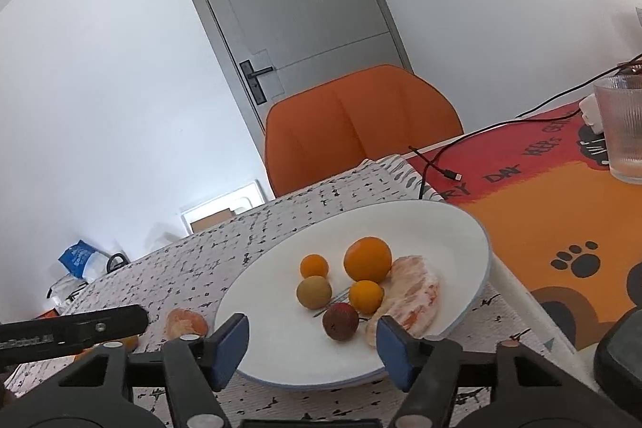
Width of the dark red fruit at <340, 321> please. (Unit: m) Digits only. 0.024
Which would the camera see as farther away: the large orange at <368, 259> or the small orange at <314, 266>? small orange
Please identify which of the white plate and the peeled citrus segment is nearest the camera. peeled citrus segment
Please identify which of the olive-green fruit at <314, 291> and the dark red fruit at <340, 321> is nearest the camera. dark red fruit
